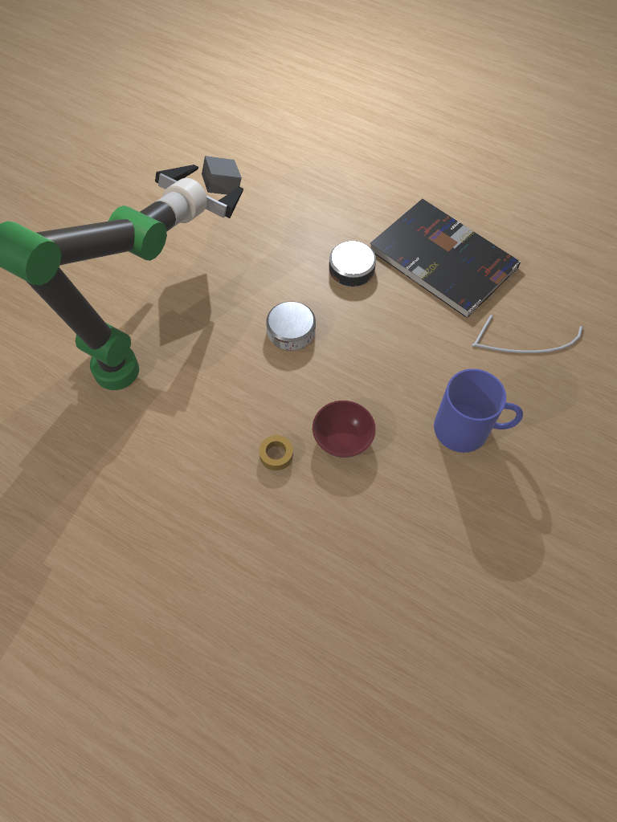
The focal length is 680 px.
Measured from the camera, the mug near 473,402 is 1106 mm away.
From where the picture was taken, the book near 444,257 is about 1253 mm away.
A gripper closing on the can near 352,263 needs an opening of about 83 mm.
distance from the block near 220,175 to the mug near 473,402 is roughly 560 mm
The mug near 473,402 has a width of 129 mm.
